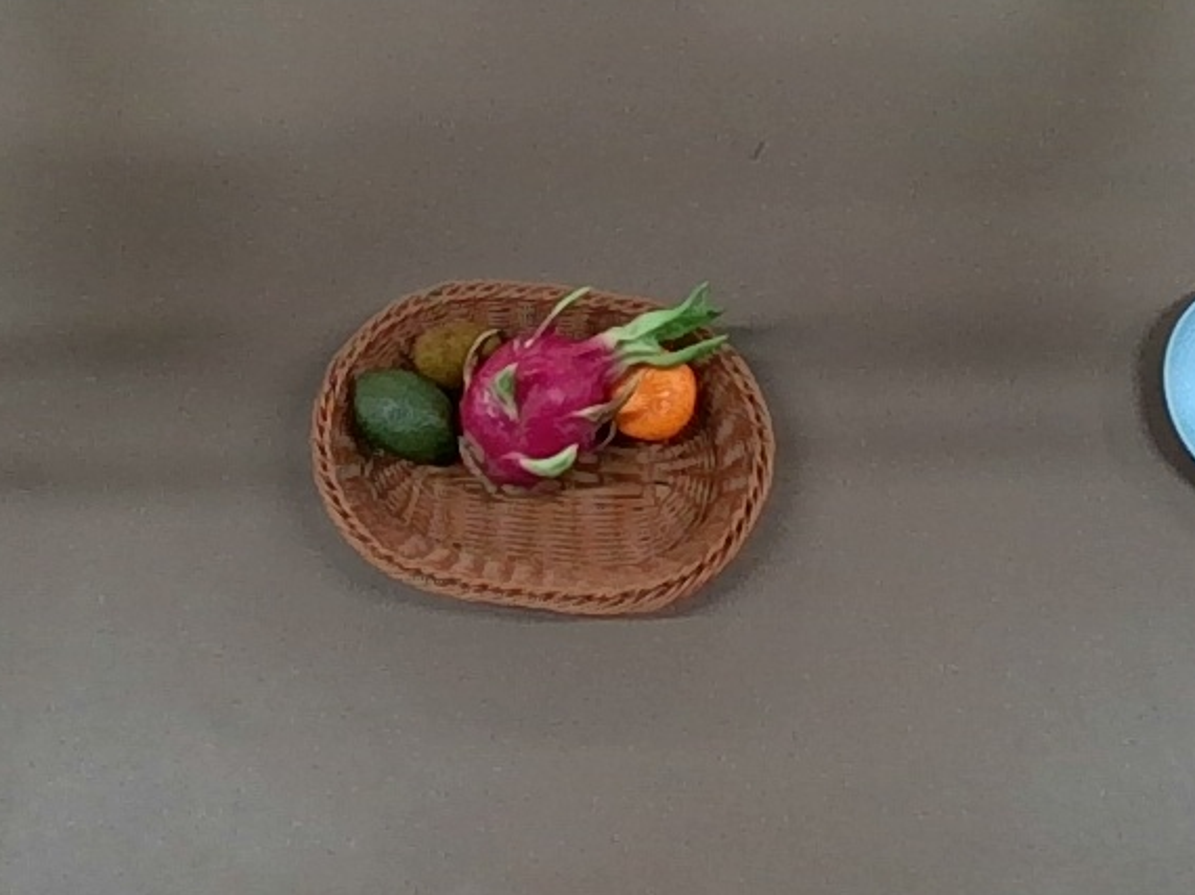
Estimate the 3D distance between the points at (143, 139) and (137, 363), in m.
0.210
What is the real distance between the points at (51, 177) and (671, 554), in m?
0.629
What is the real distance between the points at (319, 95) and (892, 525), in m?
0.615
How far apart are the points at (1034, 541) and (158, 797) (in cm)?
69.0
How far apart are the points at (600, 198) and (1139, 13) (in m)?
0.516
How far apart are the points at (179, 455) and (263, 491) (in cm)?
7.6
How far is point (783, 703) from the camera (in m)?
1.032
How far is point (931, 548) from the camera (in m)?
1.074
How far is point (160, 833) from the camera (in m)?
1.009
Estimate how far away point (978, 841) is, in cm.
99.7
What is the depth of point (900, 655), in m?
1.045
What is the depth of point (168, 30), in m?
1.252
